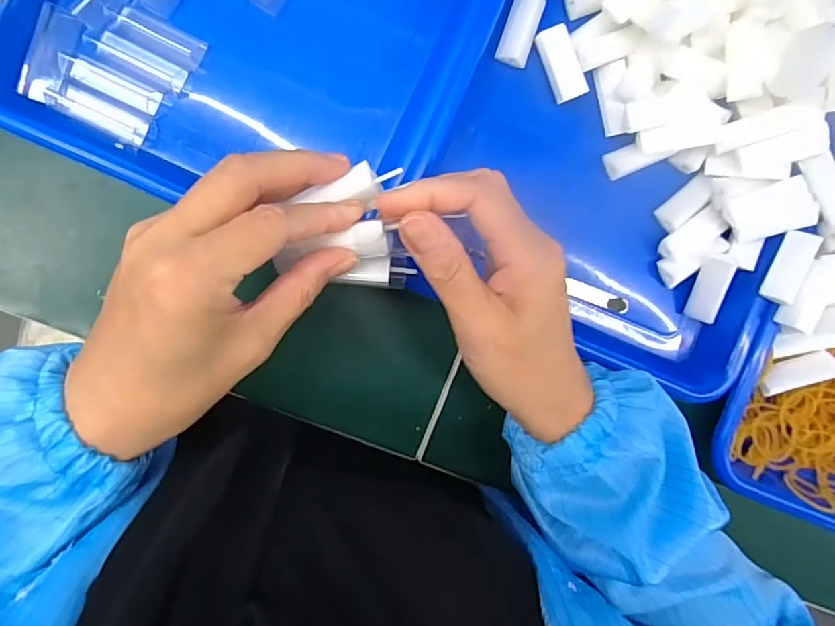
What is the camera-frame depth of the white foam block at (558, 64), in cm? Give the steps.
Edge pixels: (548, 28), (574, 99)
True size across the view ≈ 4.8 cm
Apparent size = √((574 - 548)² + (99 - 28)²) = 76 px
Focal length ≈ 500 px
Depth = focal length · true size / apparent size = 500 · 4.8 / 76 = 31.6 cm
